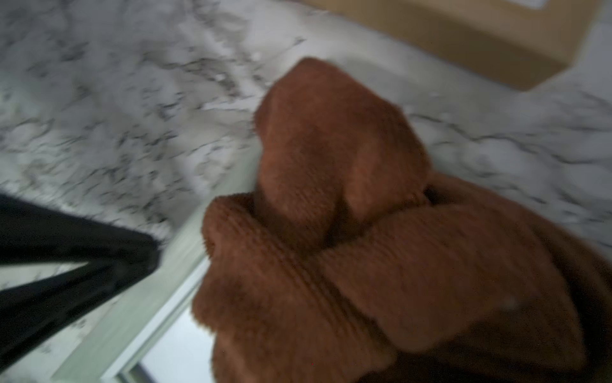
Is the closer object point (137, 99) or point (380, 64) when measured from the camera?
point (380, 64)

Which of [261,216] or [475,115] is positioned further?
[475,115]

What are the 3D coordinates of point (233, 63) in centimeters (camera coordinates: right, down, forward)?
(-3.6, -6.4, 12.0)

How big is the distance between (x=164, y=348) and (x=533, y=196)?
7.29 inches

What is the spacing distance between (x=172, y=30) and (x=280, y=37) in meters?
0.066

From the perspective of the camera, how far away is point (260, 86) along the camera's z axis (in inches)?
4.60

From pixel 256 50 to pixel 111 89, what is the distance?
9.3 centimetres

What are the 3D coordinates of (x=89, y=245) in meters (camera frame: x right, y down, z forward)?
(-0.073, 0.019, 0.074)

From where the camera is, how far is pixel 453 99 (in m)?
0.100

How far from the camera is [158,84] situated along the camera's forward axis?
126 mm

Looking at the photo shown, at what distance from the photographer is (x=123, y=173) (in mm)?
127

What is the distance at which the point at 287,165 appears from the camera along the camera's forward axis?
0.064 m

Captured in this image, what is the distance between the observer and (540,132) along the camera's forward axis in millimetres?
95

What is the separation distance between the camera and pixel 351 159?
0.063 m

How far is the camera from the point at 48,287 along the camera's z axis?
0.235 feet

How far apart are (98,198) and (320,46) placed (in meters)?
0.152

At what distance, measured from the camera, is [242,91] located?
0.118m

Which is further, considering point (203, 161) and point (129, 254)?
point (203, 161)

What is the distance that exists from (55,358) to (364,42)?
234 mm

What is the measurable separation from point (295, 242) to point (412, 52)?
10.3 centimetres

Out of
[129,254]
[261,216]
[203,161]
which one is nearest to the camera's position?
[261,216]

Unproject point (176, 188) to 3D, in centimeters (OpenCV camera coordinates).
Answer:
(-6.9, 0.1, 12.1)

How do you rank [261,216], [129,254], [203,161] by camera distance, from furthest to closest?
[203,161]
[129,254]
[261,216]
